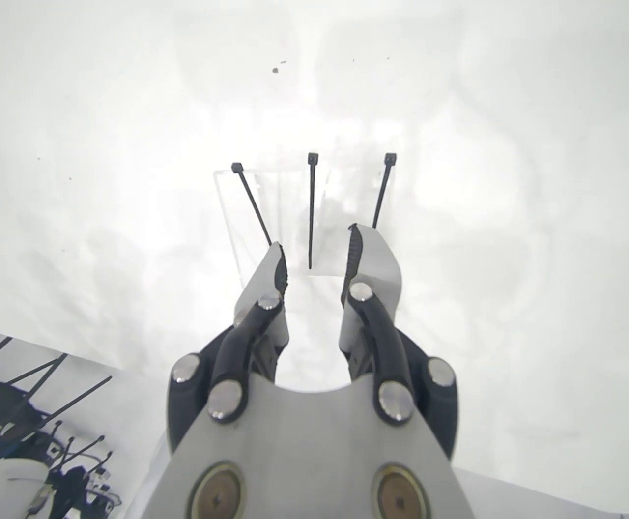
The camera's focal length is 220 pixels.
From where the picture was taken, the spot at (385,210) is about 14.4 centimetres away.
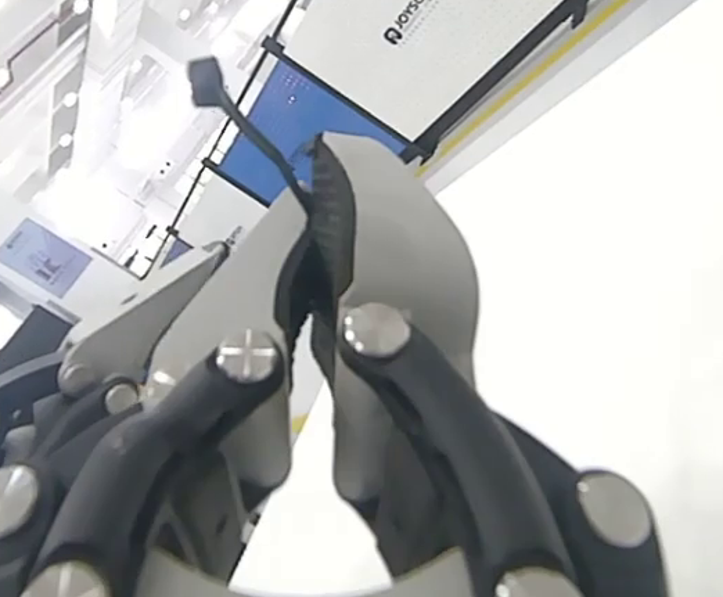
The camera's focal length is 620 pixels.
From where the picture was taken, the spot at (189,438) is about 8.3 centimetres away.
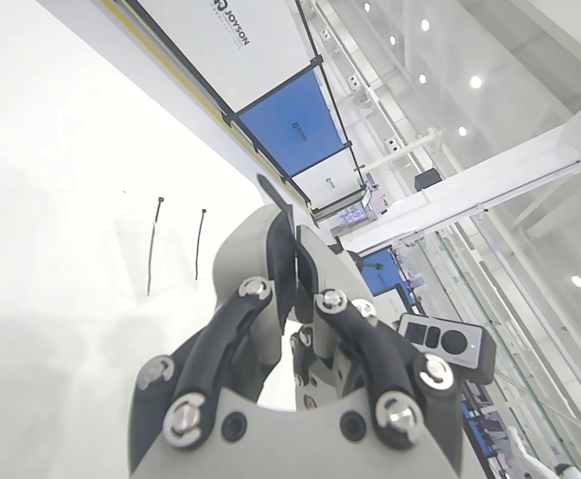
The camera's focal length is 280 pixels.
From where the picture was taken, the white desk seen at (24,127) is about 21.4 centimetres away.
